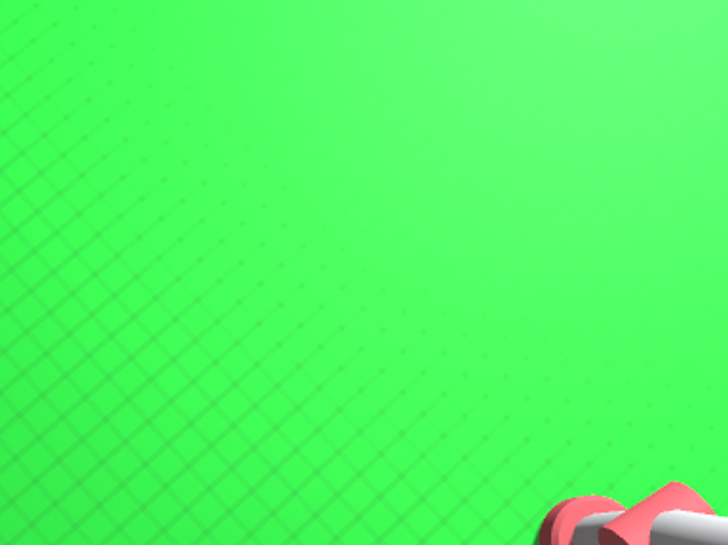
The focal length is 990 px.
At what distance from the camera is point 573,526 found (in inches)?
29.10

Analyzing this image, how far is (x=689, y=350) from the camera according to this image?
0.831 metres

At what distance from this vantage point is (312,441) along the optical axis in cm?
76.1

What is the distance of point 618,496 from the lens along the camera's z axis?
787 millimetres

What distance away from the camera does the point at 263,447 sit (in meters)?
0.753

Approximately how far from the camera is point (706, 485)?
0.801m

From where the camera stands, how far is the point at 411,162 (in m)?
0.838
